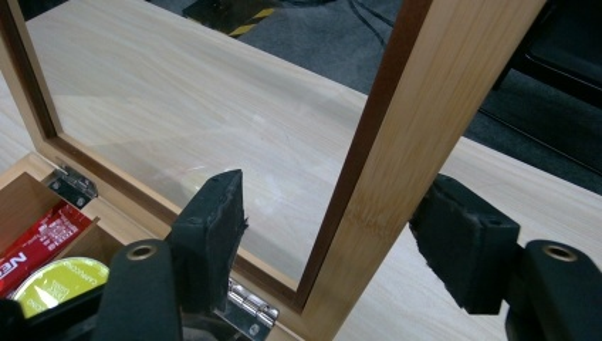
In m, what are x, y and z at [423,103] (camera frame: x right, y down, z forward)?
(0.024, -0.013, 0.060)

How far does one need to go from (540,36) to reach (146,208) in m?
0.97

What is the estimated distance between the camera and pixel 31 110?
0.596 ft

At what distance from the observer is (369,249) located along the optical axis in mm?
101

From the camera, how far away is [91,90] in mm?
345

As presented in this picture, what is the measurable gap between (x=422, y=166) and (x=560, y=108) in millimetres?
1524

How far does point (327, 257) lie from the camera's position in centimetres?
11.5

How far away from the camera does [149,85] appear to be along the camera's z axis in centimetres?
35.0

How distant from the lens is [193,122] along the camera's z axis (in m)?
0.32

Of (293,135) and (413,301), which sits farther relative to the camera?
(293,135)

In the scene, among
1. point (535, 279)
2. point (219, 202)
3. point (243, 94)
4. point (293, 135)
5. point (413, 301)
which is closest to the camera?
point (535, 279)

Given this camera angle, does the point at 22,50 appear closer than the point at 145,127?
Yes

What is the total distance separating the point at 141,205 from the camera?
0.17m

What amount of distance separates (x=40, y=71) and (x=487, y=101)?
138.8 cm

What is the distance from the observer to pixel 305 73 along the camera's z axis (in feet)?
1.19

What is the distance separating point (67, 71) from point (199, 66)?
15.4 cm

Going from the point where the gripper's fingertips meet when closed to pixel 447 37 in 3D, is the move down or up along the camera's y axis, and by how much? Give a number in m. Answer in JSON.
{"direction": "up", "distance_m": 0.030}

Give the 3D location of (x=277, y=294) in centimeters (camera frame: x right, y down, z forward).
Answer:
(-1.1, 6.0, 14.8)

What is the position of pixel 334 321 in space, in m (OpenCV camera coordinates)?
(0.015, 0.065, 0.133)

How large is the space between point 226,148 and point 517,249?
269 mm

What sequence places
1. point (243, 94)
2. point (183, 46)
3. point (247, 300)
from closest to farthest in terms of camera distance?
point (247, 300), point (243, 94), point (183, 46)

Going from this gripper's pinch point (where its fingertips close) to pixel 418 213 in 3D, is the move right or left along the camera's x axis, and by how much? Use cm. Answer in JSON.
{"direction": "right", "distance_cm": 2.6}

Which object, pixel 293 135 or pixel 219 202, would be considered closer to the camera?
pixel 219 202

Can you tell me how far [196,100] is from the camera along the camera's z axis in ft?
1.11

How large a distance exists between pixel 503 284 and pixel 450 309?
0.615 feet

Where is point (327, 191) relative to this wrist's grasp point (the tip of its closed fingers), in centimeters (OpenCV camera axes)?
(1.5, 1.2, 16.7)

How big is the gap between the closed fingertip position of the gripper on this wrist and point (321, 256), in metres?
0.03
